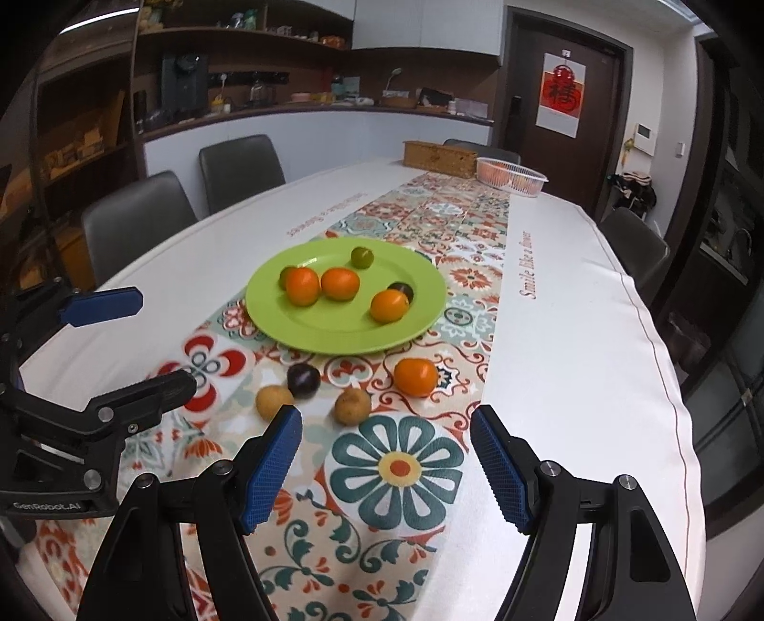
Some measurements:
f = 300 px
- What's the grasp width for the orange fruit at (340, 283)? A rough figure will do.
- around 4 cm
